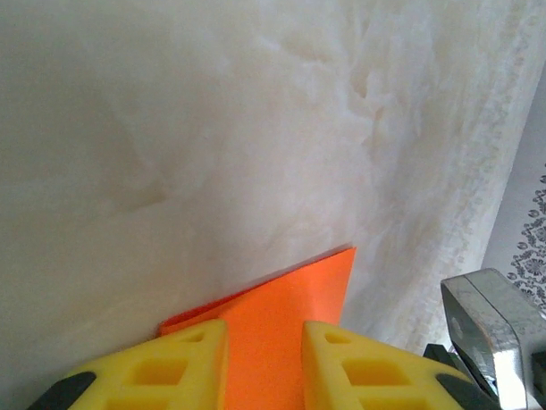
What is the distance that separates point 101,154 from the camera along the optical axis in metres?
0.06

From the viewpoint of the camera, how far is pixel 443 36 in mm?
171

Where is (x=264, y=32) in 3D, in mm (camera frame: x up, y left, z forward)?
(40, 2, 82)

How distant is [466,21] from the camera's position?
0.628 ft

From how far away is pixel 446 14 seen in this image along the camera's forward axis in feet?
0.54

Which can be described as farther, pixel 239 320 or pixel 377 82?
pixel 377 82

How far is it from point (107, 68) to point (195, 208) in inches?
1.33

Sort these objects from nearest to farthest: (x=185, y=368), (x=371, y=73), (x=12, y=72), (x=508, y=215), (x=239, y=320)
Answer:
1. (x=12, y=72)
2. (x=185, y=368)
3. (x=239, y=320)
4. (x=371, y=73)
5. (x=508, y=215)

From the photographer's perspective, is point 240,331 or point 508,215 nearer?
point 240,331

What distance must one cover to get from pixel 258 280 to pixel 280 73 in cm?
5.9

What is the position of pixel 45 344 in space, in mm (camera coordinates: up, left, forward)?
(-25, 41, 61)

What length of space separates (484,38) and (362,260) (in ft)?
0.57

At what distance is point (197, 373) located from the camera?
0.06 m

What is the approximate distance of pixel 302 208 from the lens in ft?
0.38

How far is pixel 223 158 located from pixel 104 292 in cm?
3.8

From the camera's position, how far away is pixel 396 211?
0.19m

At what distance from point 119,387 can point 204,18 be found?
70 mm

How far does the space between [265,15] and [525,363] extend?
137 mm

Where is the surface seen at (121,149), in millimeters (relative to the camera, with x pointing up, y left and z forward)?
(10, 27, 62)

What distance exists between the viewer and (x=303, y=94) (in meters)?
0.10

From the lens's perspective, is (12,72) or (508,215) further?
(508,215)

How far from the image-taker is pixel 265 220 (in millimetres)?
101

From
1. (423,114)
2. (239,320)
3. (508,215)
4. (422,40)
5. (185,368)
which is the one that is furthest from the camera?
(508,215)
